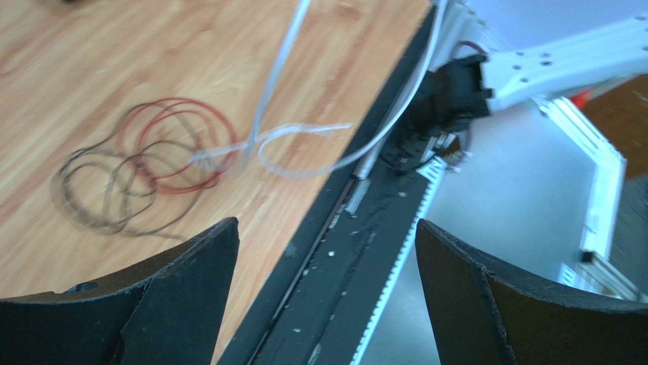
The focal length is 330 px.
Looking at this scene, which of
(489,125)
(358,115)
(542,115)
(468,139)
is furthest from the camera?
(542,115)

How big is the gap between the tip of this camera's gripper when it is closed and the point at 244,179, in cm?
29.4

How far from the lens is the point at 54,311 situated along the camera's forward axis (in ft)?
0.160

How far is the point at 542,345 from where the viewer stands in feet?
0.200

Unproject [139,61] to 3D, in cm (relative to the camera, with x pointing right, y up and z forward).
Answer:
(-22.8, 15.1, 39.4)

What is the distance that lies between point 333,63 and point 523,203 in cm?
44.6

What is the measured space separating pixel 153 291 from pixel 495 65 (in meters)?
0.443

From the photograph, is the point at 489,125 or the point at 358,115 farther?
the point at 489,125

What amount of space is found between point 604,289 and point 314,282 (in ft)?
2.171

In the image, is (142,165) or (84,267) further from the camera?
(142,165)

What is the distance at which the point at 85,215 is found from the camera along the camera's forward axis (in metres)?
0.346

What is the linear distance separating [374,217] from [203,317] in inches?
15.58

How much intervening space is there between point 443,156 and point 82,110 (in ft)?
1.677

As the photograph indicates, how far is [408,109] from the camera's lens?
52.5 cm

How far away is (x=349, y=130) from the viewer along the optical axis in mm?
499

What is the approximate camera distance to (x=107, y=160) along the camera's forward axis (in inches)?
14.28

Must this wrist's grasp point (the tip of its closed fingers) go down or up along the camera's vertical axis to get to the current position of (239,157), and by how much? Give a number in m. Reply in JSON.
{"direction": "up", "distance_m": 0.055}

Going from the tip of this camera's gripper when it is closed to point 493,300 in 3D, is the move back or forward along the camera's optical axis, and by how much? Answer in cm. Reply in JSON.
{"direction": "back", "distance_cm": 7.1}

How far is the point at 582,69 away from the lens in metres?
0.358

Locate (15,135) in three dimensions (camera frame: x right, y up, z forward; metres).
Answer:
(-0.320, 0.052, 0.333)

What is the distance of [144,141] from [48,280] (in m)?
0.169

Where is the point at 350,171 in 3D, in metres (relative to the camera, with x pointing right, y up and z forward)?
(0.033, 0.021, 0.491)

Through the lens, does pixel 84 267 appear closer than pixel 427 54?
Yes

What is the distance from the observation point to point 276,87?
46.2 cm

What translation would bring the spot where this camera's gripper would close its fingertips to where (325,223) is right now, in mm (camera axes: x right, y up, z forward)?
(-4, -35, 312)

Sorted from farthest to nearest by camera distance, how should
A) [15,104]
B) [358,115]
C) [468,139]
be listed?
1. [468,139]
2. [358,115]
3. [15,104]

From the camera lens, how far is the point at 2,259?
1.029 ft
